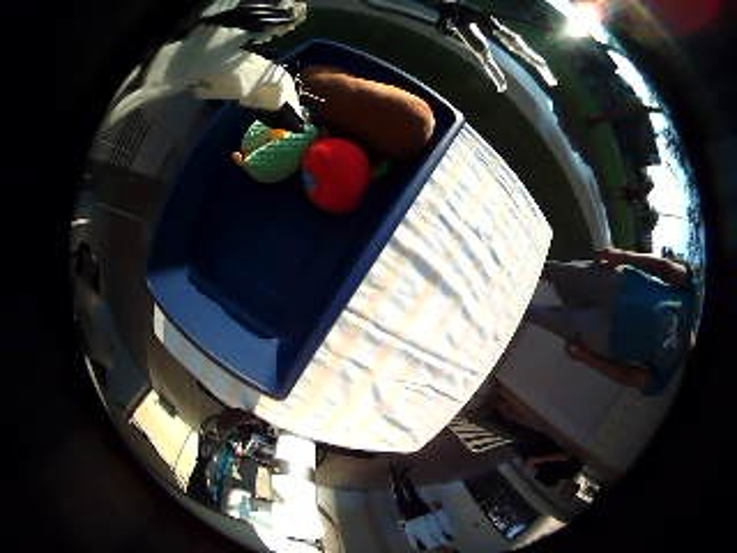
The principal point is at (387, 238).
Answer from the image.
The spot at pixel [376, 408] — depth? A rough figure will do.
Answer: 0.26 meters
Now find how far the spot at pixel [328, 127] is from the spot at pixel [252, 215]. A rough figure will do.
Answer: 0.15 meters
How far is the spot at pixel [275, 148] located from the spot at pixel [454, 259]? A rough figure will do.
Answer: 0.29 meters
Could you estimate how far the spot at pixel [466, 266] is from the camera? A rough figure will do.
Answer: 0.28 meters
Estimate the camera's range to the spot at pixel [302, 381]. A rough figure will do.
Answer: 0.22 meters
